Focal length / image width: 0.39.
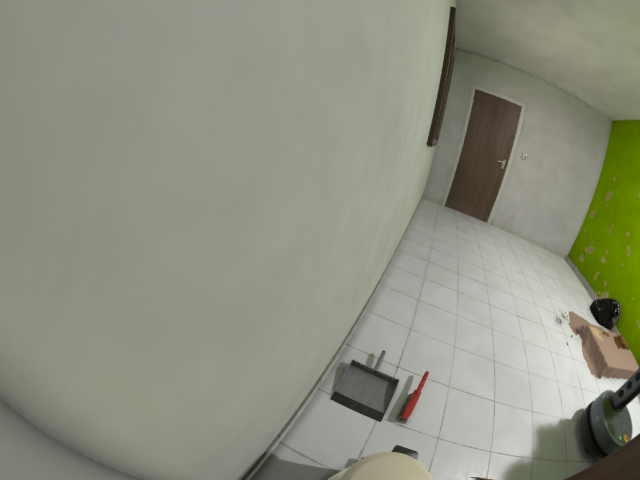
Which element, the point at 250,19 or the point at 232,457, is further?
the point at 232,457

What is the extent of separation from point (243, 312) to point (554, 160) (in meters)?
4.487

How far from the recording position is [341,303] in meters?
0.684

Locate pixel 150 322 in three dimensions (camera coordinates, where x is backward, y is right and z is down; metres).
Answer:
(-0.132, -0.113, 0.055)

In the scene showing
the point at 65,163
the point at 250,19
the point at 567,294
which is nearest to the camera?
the point at 65,163

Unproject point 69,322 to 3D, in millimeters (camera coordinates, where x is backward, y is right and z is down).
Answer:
(-76, -131, 43)

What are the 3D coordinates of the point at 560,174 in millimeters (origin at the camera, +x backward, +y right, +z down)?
(-2455, 3747, -1020)

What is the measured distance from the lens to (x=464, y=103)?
2898 millimetres

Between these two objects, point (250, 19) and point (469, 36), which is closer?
point (250, 19)

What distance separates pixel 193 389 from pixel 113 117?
23.8 cm

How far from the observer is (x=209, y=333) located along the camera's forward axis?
0.640 ft

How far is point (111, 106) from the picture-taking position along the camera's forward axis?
0.070 meters

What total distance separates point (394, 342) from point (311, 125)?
1261mm

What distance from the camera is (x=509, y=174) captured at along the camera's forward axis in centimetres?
294.4

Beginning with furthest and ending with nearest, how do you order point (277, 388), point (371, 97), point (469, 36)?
point (469, 36), point (277, 388), point (371, 97)

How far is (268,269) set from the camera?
25.4 cm

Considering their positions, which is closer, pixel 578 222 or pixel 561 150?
pixel 561 150

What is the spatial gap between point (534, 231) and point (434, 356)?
352.7 cm

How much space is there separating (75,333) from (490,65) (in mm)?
4453

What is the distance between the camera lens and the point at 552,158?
2.453 m

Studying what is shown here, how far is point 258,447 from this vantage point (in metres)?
0.504

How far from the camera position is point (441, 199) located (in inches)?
144.21

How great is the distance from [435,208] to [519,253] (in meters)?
1.451
